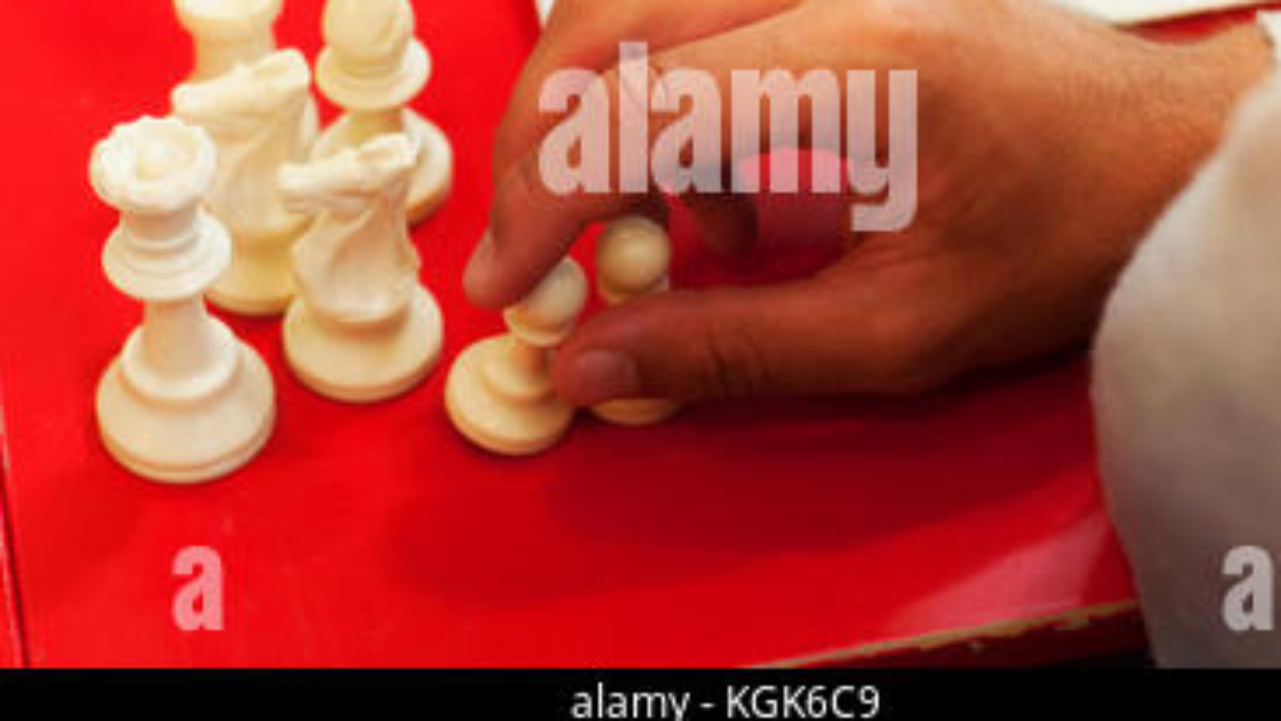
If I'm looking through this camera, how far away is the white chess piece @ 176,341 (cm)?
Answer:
about 62.5 centimetres
